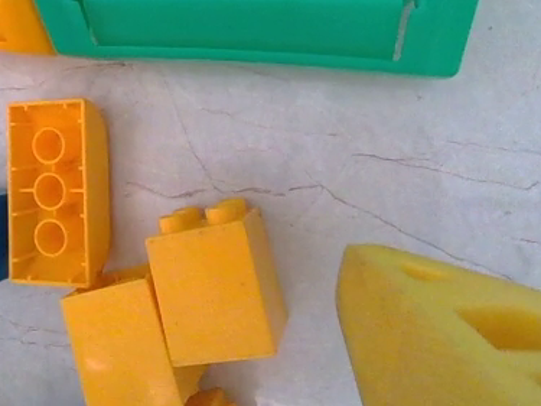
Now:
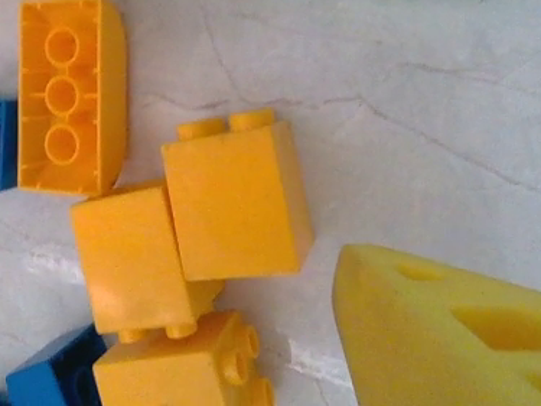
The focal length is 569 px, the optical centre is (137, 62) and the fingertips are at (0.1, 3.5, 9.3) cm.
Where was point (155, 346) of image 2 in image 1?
out of view
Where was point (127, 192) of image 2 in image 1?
[115, 283]
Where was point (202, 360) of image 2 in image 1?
out of view
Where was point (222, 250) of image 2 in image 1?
[205, 334]
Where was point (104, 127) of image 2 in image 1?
[90, 221]
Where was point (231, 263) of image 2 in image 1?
[213, 348]
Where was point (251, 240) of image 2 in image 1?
[231, 326]
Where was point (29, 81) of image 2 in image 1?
[18, 178]
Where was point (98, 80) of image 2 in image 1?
[84, 176]
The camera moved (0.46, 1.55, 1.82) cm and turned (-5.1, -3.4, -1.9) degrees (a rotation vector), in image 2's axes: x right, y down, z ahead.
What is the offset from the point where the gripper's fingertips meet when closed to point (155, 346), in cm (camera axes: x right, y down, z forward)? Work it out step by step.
Same point in image 1: out of view, so can't triangulate
Depth by eye ≈ 16.6 cm
Right of the camera = (x - centre x) * depth / focal length = (155 - 137) * 16.6 / 569 = 0.5 cm
Down from the camera = (y - centre y) * depth / focal length = (346 - 62) * 16.6 / 569 = 8.3 cm
From the fingertips = (right, down, depth) - fingertips = (0.5, 8.3, 16.6) - (0.1, 3.5, 9.3) = (0.4, 4.8, 7.3) cm
If I closed now, would that point be between the fingertips? no
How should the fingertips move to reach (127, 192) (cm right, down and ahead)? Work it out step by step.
Same point in image 1: (115, 283)
Lens distortion: small
Corrected for the turn = (115, 283) rotated by (5.1, 3.4, 1.9) degrees = (143, 226)
Disparity in y = 226 - 192 = 34 px
Pixels from centre = 226 - 62 = 164 px
Depth = (focal length * move down - pixels from centre * move ahead) / disparity = (569 * 1.55 - 164 * 1.82) / 34 = (881.95 - 298.48) / 34 = 583.47 / 34 = 17.2 cm
Right of the camera = (x - centre x) * depth / focal length = (127 - 137) * 17.2 / 569 = -0.3 cm
Down from the camera = (y - centre y) * depth / focal length = (192 - 62) * 17.2 / 569 = 3.9 cm
From the fingertips = (right, down, depth) - fingertips = (-0.3, 3.9, 17.2) - (0.1, 3.5, 9.3) = (-0.4, 0.4, 7.9) cm
If I closed now, would that point be between the fingertips? no
